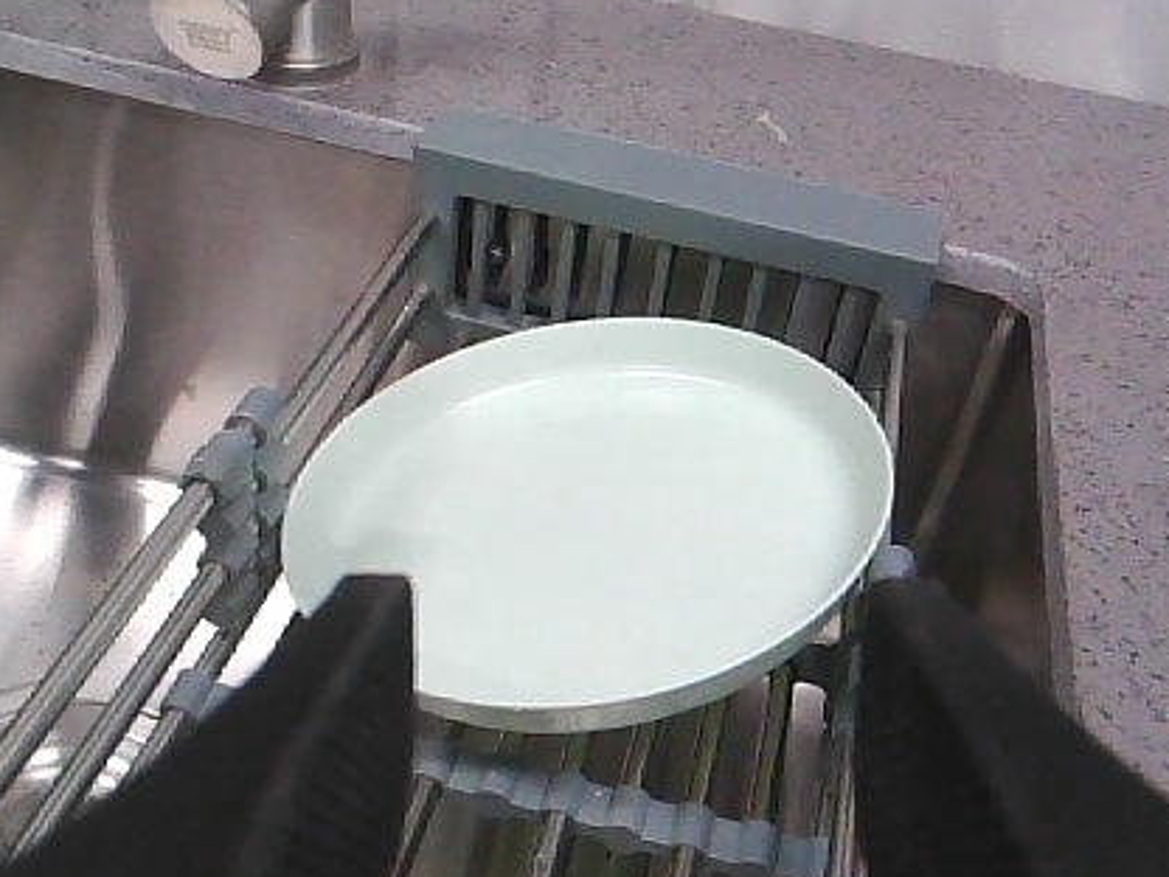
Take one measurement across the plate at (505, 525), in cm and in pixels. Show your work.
Actual size ≈ 17.5 cm
Opposite edges: (285, 525), (886, 525)
Size in the image = 886 − 285 = 601 px
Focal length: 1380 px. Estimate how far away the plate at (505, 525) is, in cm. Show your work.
Depth = focal length × actual size ÷ size in the image = 1380 × 17.5 ÷ 601 = 40.2 cm
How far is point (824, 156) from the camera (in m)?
0.55
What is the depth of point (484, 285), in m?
0.54
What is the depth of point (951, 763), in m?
0.10
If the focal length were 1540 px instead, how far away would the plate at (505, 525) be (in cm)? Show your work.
Depth = focal length × actual size ÷ size in the image = 1540 × 17.5 ÷ 601 = 44.8 cm
